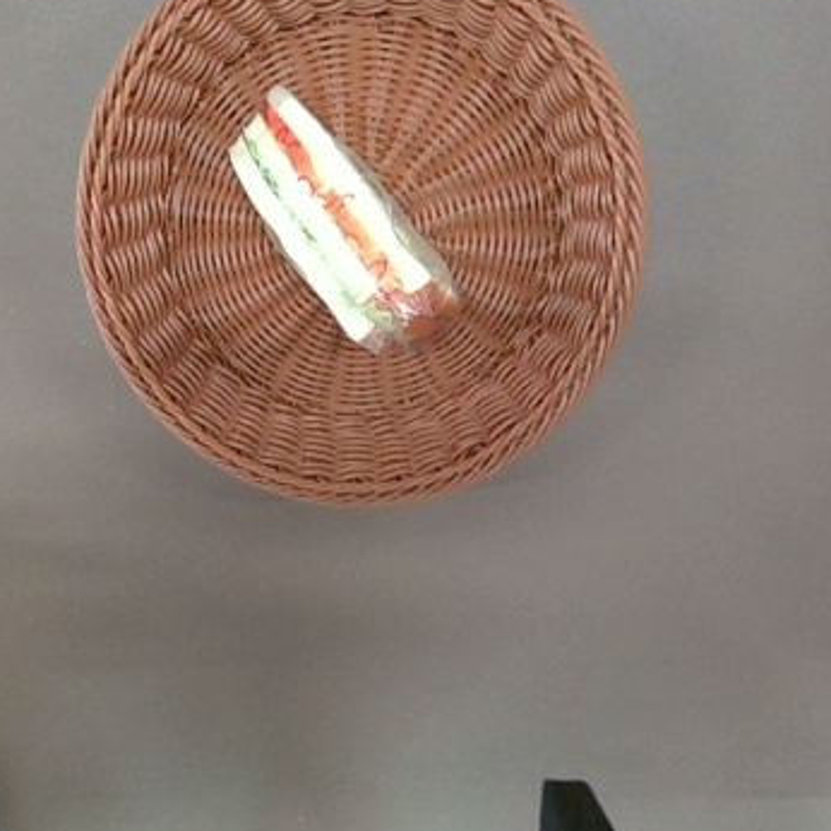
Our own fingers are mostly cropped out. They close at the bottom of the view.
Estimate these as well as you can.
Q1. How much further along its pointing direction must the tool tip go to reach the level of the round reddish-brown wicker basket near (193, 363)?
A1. Roughly 392 millimetres.

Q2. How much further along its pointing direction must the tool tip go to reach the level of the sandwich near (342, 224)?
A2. Roughly 297 millimetres.

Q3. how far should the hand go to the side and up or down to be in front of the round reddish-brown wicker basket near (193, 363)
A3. You'd go 72 millimetres to the left and 65 millimetres up.

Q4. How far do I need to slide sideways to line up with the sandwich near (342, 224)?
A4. 14 millimetres to the right or so.

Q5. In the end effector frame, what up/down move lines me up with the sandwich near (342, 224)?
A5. It's 131 millimetres up.

